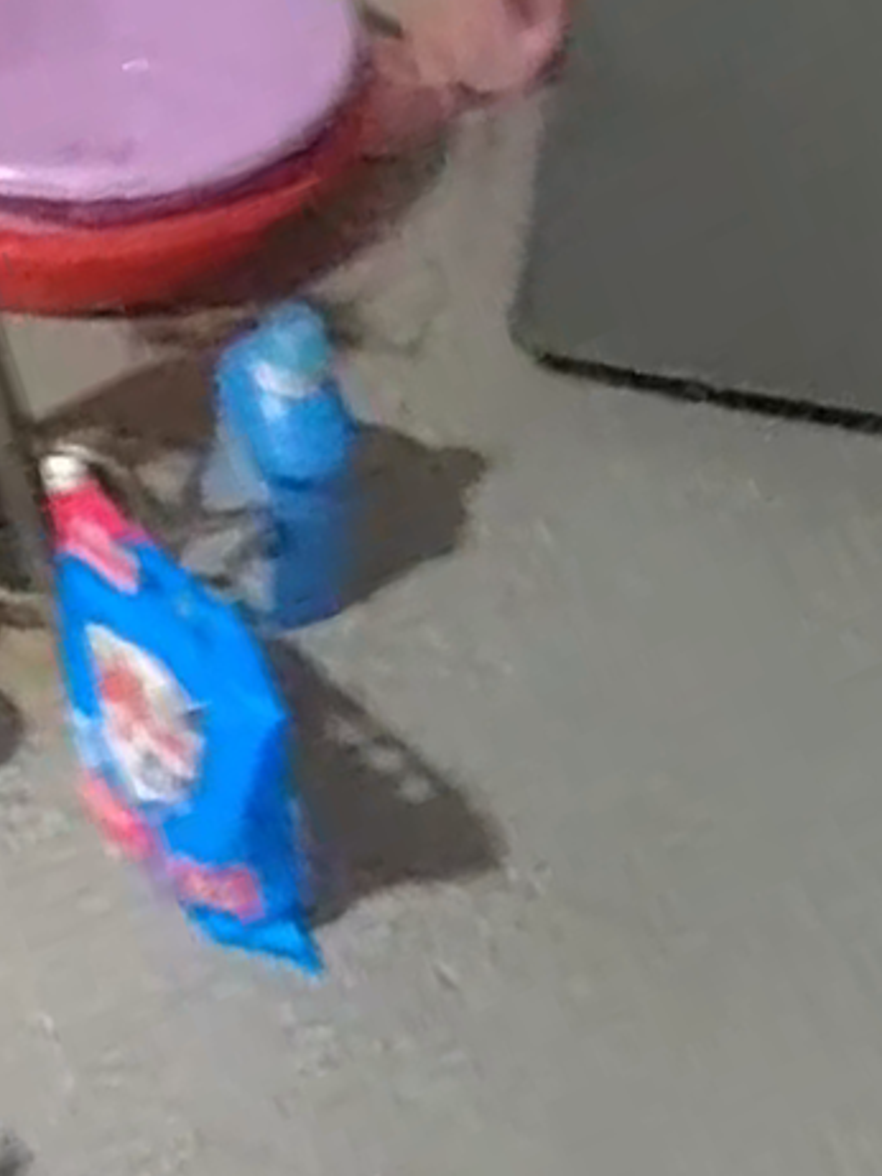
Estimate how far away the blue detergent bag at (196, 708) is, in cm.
151.0
